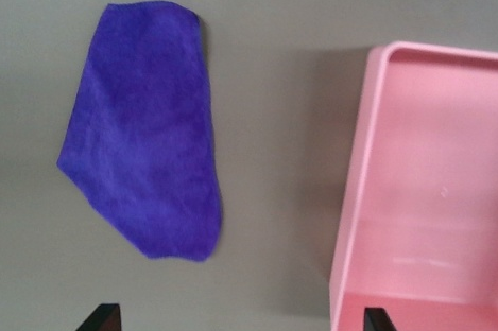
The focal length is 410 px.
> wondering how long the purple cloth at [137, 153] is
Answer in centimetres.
About 28.6cm, I think.
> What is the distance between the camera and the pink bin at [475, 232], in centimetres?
The pink bin at [475, 232] sits about 48.2cm away.
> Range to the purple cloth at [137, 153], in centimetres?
44.9cm from the camera.
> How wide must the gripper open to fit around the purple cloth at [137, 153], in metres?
I'd estimate 0.168m.
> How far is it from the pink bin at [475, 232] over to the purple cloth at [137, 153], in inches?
Straight line: 15.7in.
